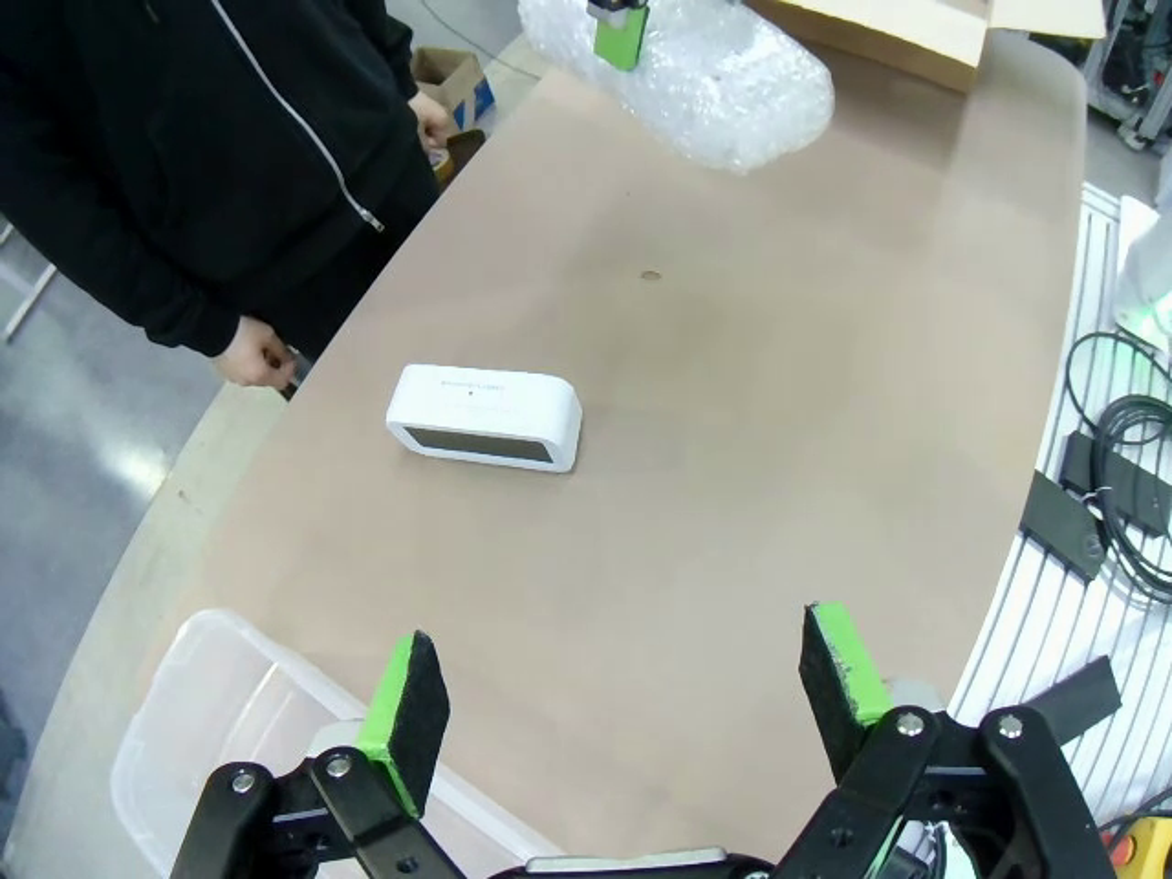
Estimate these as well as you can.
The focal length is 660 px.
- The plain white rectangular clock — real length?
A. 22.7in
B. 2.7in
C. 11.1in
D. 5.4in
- D
